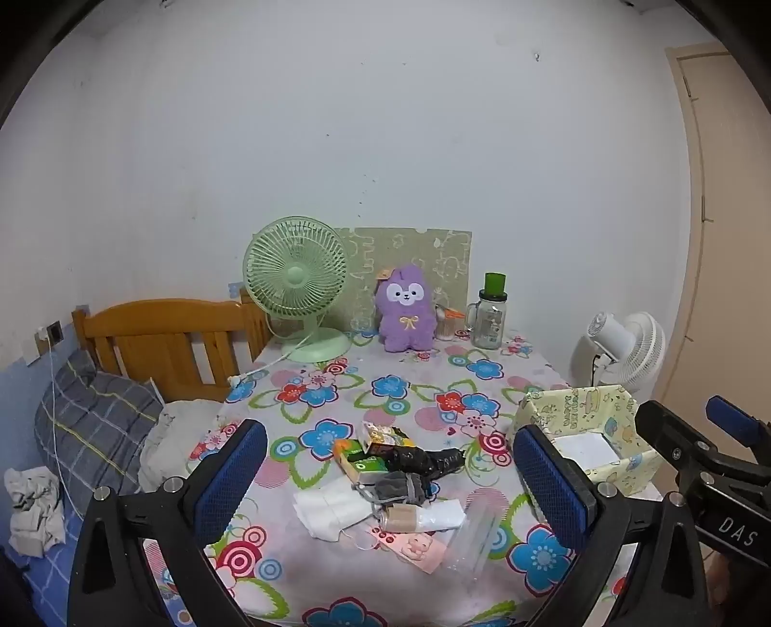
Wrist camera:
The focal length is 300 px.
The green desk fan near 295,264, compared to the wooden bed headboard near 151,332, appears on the right side in the image.
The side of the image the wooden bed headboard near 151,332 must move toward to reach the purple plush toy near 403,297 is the right.
